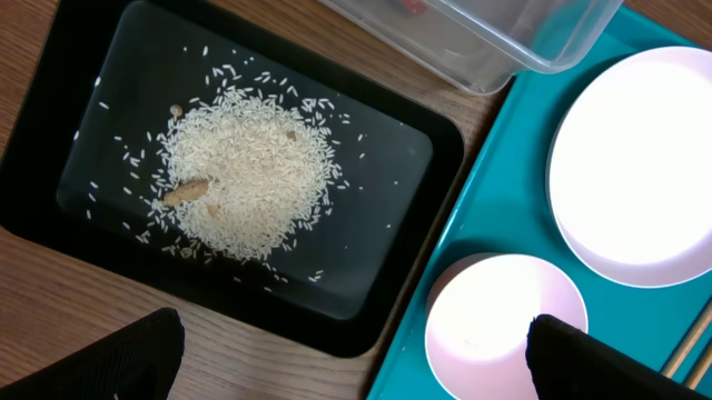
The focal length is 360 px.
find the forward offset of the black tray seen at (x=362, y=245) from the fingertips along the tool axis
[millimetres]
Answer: About 173 mm.
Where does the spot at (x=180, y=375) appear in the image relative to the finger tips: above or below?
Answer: Below.
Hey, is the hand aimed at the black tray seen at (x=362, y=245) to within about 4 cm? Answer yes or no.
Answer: No.
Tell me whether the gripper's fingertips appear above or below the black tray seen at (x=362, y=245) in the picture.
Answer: Below.
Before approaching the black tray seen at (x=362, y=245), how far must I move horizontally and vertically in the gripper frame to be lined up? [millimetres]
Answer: 4 mm right; 87 mm down.
